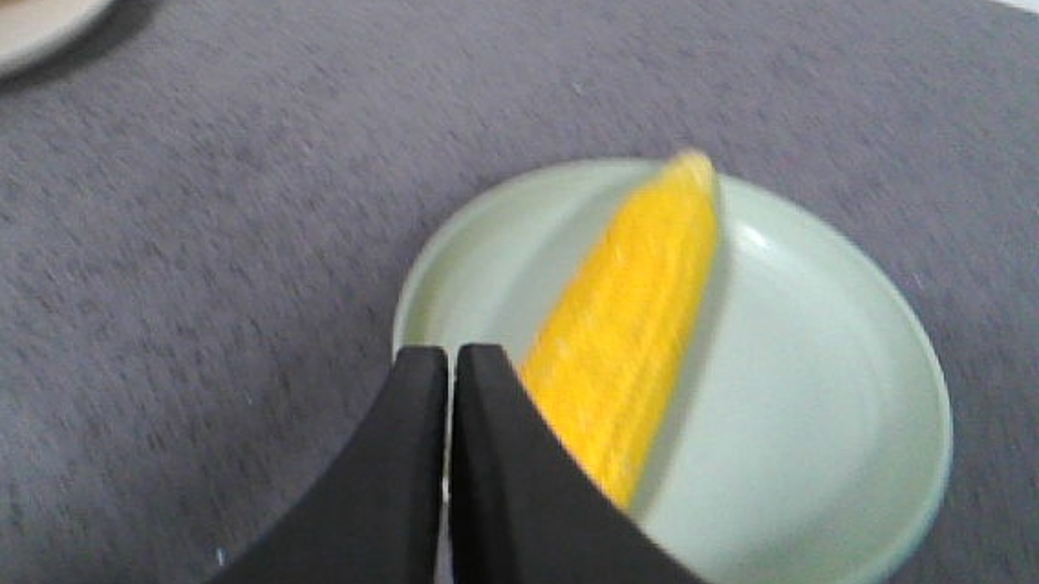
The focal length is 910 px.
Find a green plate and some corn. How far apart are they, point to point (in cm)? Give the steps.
Green plate: at (796, 475), depth: about 31.4 cm
Corn: at (602, 368), depth: about 29.1 cm
Offset across the image: about 8.0 cm
Depth offset = 31.4 - 29.1 = 2.3 cm
Distance = sqrt(offset across the image^2 + depth offset^2) = sqrt(8.0^2 + 2.3^2) = 8.3 cm
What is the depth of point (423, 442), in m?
0.090
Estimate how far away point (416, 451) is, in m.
0.089
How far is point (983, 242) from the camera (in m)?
0.399
